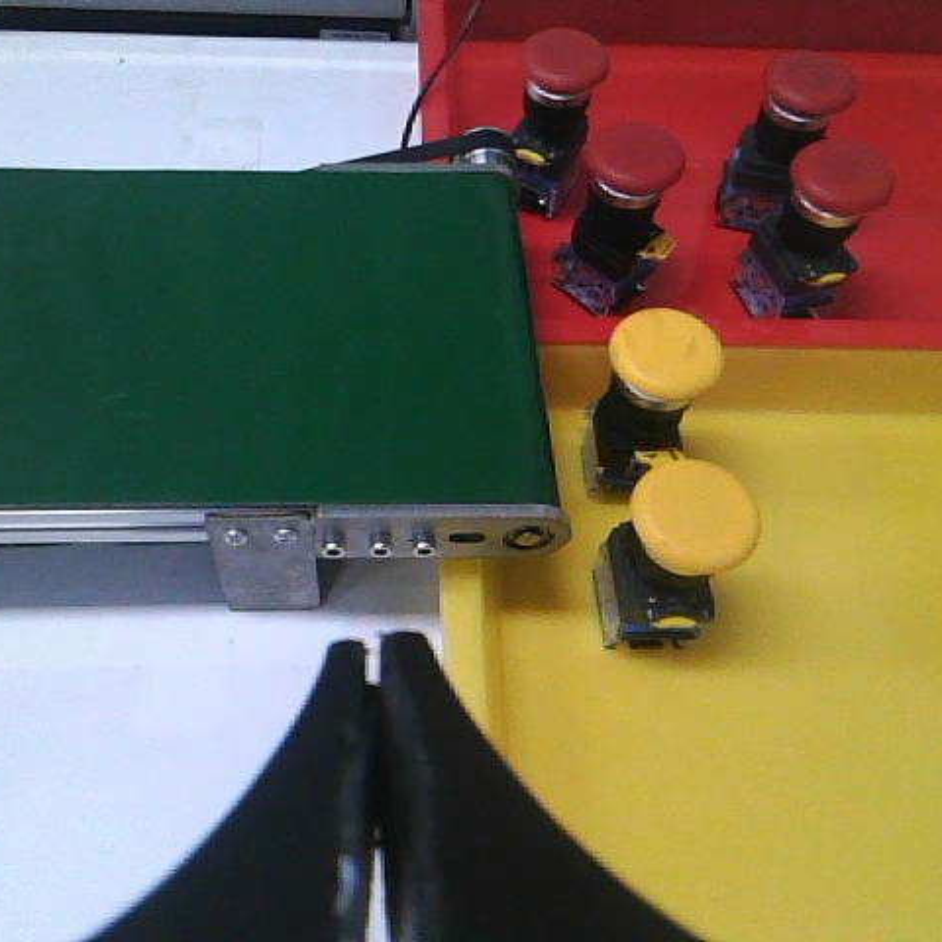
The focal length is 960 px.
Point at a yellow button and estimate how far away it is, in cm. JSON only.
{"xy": [697, 519], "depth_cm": 28.7}
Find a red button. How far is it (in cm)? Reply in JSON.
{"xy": [566, 59], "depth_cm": 40.7}
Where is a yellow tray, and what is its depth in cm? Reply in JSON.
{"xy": [793, 776], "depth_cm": 32.2}
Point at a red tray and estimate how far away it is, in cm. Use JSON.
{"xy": [927, 63], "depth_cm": 53.4}
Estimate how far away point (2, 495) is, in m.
0.295
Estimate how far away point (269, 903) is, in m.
0.065
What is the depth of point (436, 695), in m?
0.097
